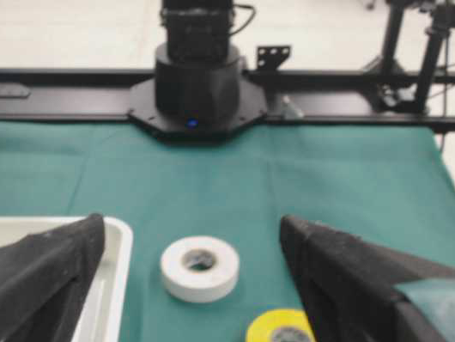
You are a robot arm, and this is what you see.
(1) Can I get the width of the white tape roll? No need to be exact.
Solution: Approximately 3 in.
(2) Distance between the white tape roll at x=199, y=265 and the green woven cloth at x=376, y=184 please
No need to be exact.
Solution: Approximately 11 in.
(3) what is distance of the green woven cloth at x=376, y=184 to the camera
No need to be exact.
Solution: Approximately 27 in.
